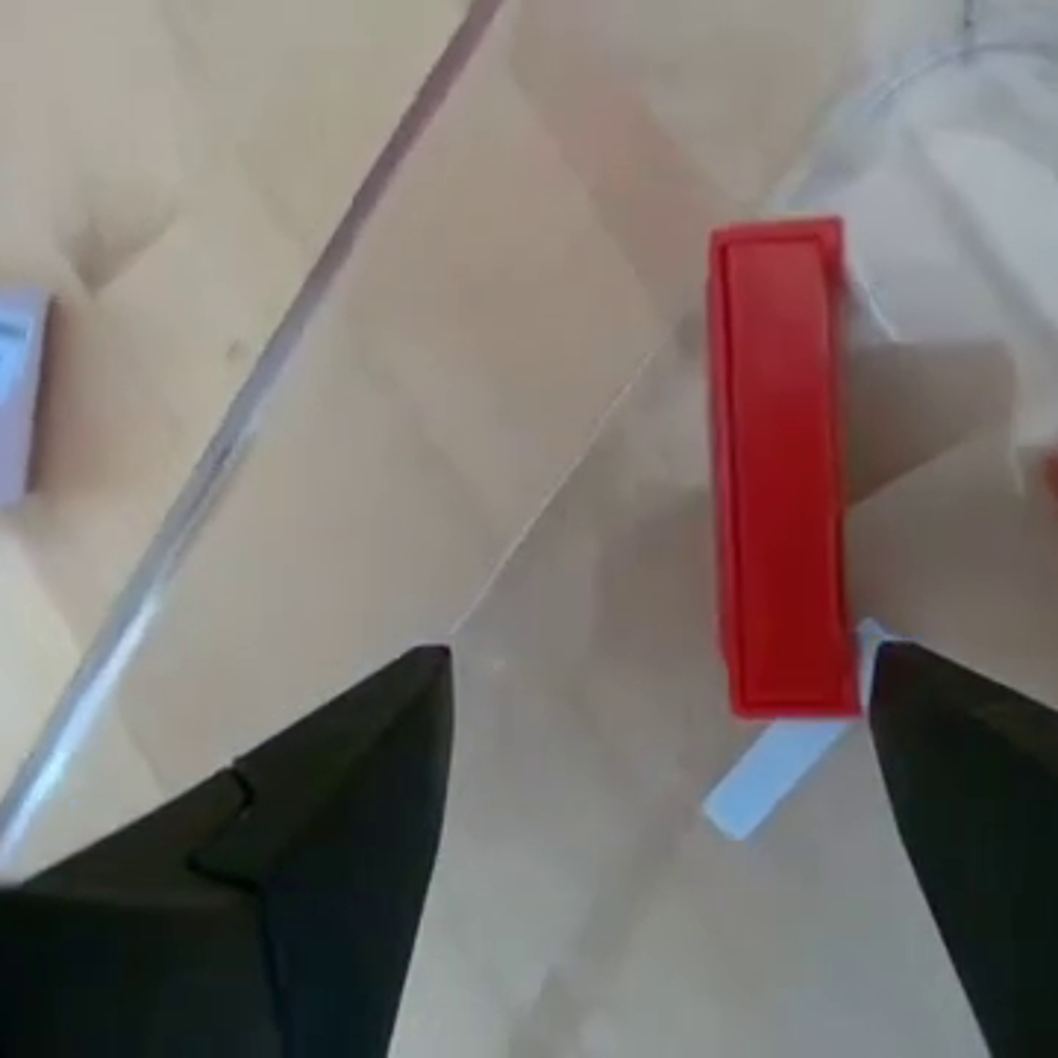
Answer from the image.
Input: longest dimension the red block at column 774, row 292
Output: 0.064 m
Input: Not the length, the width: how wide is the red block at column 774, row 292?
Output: 0.016 m
